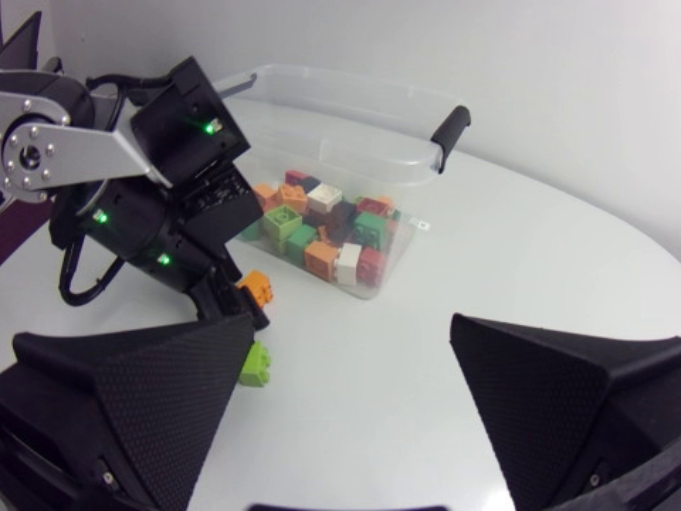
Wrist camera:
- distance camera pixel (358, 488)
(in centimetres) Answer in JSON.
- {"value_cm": 20.4}
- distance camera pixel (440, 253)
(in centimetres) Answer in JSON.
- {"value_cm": 38.8}
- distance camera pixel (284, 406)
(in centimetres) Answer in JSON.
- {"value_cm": 25.4}
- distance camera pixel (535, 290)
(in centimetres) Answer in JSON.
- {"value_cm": 34.5}
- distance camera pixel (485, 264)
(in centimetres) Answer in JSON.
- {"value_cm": 37.6}
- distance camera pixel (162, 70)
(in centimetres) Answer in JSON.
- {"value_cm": 88.8}
